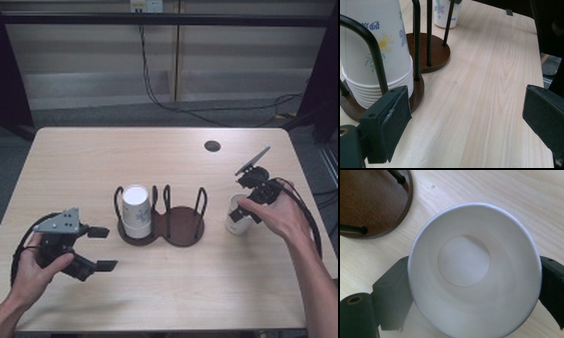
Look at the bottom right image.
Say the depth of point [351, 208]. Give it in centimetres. 16.1 centimetres
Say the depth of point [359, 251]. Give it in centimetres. 17.3 centimetres
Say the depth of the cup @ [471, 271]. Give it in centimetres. 15.3 centimetres
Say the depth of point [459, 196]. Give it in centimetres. 16.1 centimetres
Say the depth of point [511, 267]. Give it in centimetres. 9.7 centimetres
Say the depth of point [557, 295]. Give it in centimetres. 7.0 centimetres
